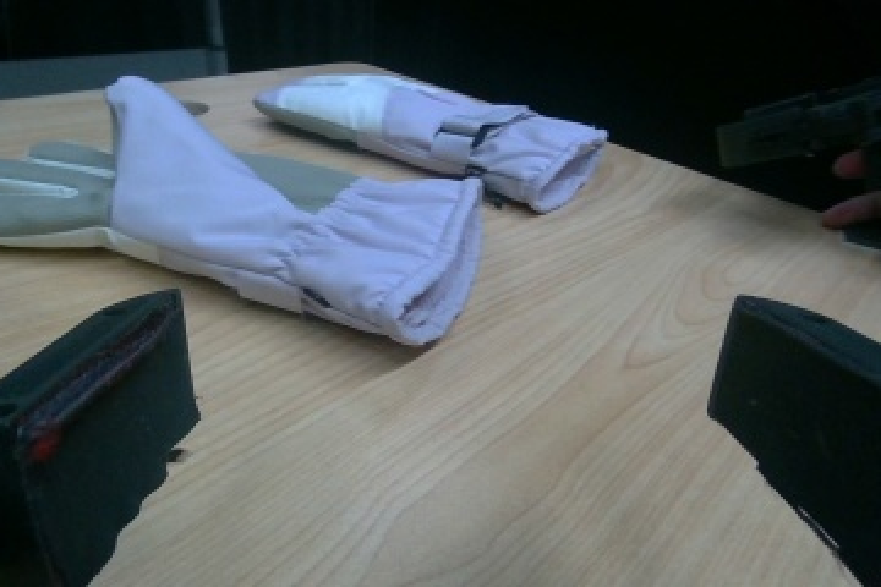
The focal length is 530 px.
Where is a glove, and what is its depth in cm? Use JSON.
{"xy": [453, 135], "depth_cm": 31.7}
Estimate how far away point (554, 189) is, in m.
0.310
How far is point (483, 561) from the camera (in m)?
0.133
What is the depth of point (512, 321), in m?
0.219
